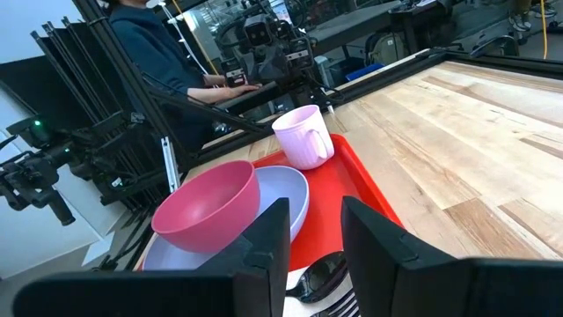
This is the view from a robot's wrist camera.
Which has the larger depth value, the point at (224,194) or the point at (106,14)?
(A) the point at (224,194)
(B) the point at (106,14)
B

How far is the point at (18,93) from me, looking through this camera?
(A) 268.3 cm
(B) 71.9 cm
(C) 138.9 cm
A

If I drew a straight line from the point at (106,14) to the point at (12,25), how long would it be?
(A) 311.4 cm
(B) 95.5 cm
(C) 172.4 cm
A

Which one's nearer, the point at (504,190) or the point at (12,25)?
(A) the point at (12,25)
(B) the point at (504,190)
B

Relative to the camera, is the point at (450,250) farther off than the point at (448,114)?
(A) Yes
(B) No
B

